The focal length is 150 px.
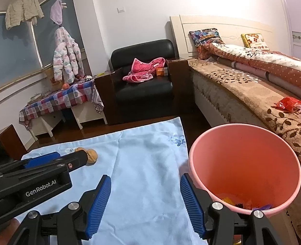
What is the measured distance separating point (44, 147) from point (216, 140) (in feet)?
1.750

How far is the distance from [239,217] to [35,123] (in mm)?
2285

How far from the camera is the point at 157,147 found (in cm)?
33.5

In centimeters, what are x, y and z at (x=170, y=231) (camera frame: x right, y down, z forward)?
(2.9, 14.7, 16.3)

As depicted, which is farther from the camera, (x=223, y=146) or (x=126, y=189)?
(x=223, y=146)

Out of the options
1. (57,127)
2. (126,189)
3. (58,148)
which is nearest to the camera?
(126,189)

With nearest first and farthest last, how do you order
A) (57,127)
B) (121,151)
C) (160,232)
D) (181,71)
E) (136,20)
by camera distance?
(160,232)
(121,151)
(181,71)
(136,20)
(57,127)

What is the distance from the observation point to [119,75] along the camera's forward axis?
157.1 centimetres

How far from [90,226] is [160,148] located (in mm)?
276

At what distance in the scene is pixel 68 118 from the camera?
2.061 m

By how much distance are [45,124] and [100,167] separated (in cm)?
184.7

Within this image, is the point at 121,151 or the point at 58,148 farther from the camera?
the point at 58,148

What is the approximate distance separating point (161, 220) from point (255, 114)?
0.479m

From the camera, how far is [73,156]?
143 millimetres

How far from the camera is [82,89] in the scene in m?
1.428

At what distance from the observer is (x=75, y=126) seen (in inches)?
72.34

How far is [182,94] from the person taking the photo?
140.1 cm

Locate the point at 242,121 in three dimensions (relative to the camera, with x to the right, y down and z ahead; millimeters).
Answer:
(402, -14, 558)

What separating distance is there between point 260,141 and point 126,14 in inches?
83.10

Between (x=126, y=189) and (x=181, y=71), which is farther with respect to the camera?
(x=181, y=71)

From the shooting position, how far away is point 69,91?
1423mm

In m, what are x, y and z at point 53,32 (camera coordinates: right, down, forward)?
(-1.522, -1.515, 1.703)

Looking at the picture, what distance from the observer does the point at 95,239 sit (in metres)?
0.164
